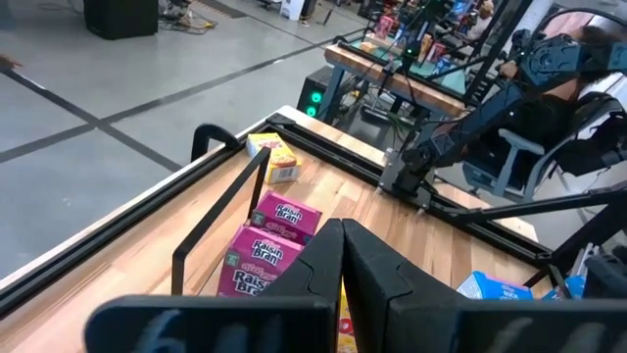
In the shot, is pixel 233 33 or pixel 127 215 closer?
pixel 127 215

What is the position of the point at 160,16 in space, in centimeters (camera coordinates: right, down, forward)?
(-186.8, -196.2, 378.0)

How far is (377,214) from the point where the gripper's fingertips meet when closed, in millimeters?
589

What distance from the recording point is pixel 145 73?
276.5cm

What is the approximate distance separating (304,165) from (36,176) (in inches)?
64.42

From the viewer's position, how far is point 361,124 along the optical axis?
2.86 metres

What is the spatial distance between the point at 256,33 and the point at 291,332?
200.95 inches

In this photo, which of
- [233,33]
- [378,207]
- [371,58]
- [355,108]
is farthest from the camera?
[233,33]

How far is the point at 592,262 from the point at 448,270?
22.4 centimetres

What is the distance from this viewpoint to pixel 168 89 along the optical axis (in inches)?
104.72

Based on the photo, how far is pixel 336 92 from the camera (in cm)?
196.6

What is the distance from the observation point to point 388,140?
2744 mm

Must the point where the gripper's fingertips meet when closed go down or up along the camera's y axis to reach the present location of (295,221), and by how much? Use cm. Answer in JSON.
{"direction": "down", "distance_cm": 2.7}

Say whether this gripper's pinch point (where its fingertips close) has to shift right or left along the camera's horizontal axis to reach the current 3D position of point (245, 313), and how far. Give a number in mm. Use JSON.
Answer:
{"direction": "left", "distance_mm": 18}

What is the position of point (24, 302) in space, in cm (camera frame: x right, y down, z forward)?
(-32.8, 13.9, 35.5)

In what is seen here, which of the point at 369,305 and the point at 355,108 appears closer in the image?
the point at 369,305

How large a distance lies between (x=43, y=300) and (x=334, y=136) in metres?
0.69

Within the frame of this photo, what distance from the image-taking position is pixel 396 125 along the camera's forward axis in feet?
9.15

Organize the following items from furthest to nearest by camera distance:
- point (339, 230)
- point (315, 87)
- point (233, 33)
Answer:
point (233, 33), point (315, 87), point (339, 230)

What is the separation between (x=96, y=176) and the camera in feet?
5.61

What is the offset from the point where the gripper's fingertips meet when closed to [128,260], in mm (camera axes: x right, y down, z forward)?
(-266, 92, 322)

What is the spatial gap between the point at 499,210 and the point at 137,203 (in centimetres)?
69.7

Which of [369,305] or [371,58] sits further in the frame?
[371,58]

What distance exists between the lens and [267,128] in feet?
2.61

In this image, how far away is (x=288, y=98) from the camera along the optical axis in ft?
10.53

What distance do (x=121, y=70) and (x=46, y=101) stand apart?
0.74m

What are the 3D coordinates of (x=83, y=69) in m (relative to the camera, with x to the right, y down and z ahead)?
(-1.856, -0.882, 2.512)
